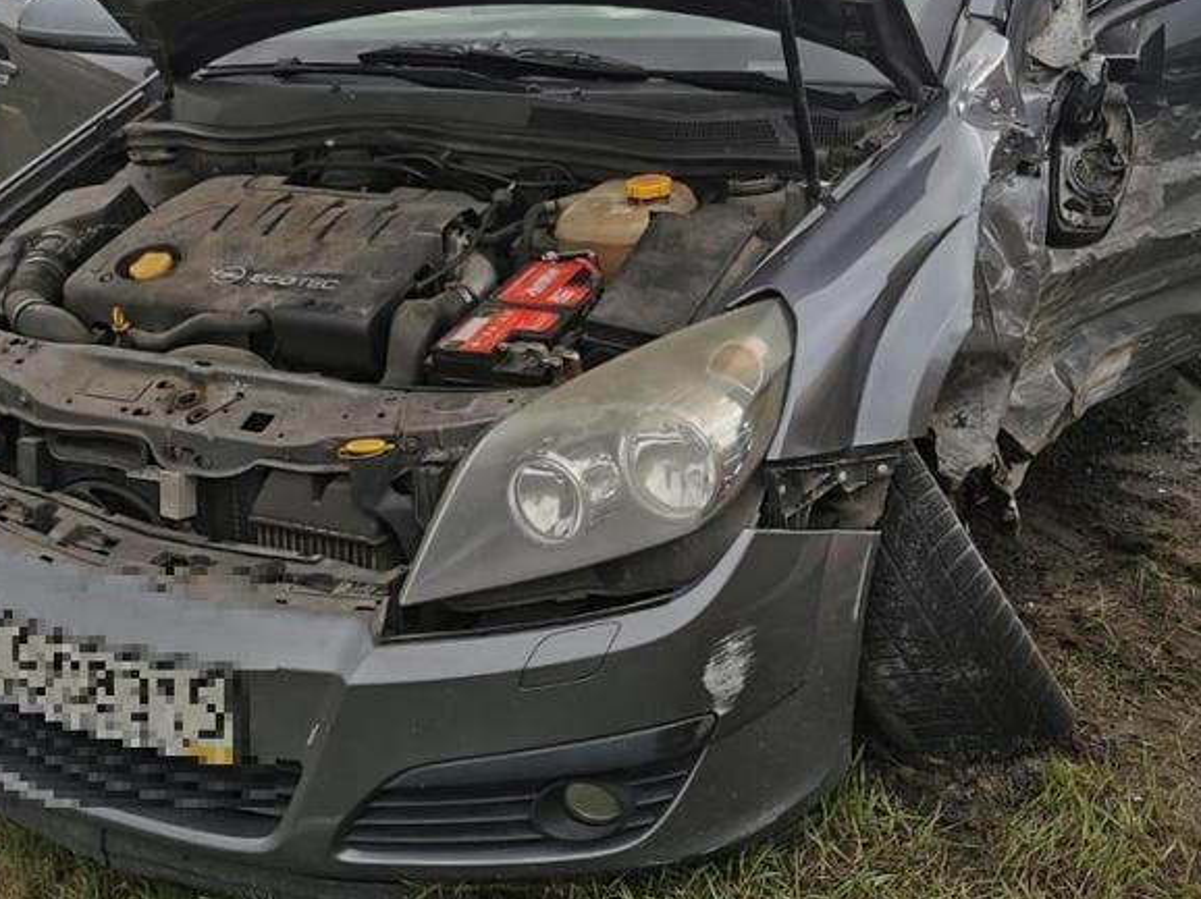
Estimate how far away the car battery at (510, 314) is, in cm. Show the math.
Edge pixels: (451, 383), (591, 257)
Actual size ≈ 28.7 cm
Size in the image = √((591 - 451)² + (383 - 257)²) = 188 px
Focal length ≈ 1740 px
Depth = focal length · actual size / size in the image = 1740 · 28.7 / 188 = 265.6 cm
